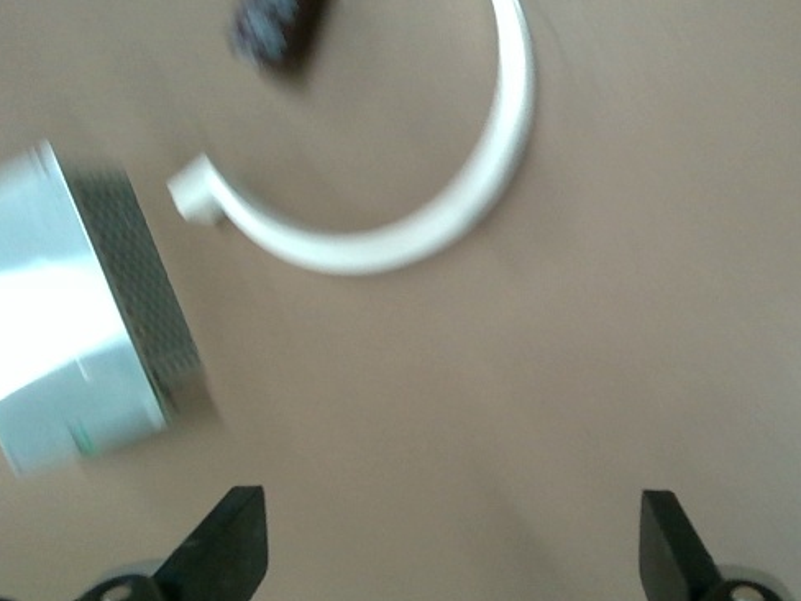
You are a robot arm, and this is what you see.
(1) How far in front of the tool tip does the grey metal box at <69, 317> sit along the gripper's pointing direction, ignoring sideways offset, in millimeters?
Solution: 134 mm
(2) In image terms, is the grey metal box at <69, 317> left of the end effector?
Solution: Yes
